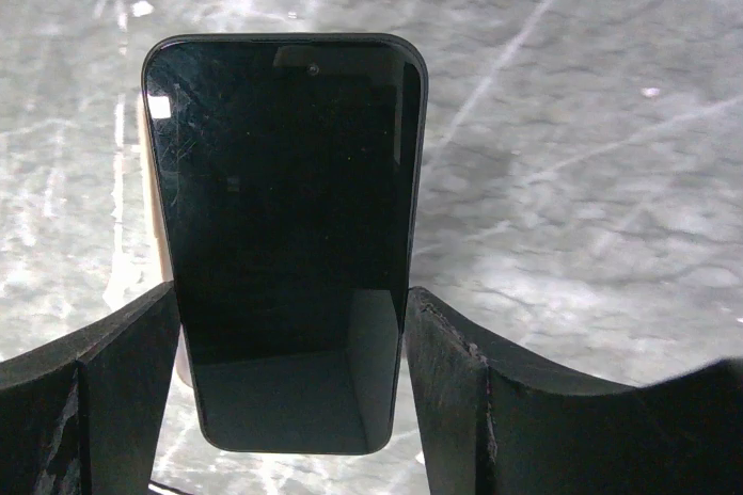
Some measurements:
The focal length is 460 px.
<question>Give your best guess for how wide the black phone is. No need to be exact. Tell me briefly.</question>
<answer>The black phone: about 70 millimetres.</answer>
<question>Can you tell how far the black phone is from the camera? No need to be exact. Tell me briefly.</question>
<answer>Roughly 116 millimetres from the viewpoint.</answer>
